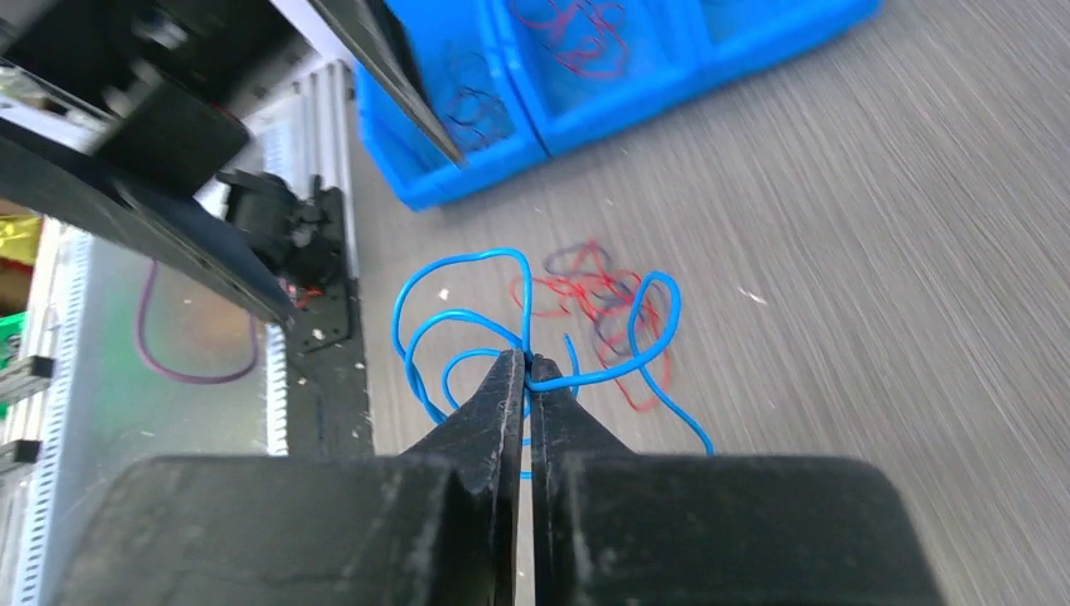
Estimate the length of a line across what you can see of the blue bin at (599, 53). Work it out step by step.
Real span ≈ 15.5 cm
Opposite edges: (511, 77), (688, 77)
Apparent span = 688 - 511 = 177 px
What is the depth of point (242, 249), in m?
0.23
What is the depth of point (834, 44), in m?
0.49
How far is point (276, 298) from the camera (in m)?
0.22
